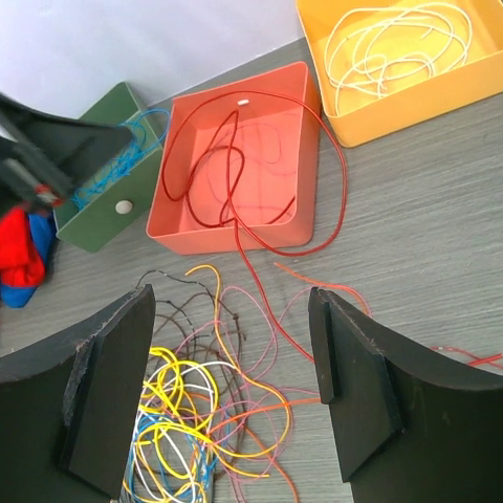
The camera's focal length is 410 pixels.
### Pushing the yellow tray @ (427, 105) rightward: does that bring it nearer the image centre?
No.

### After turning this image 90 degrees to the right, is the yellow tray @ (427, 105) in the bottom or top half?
Bottom.

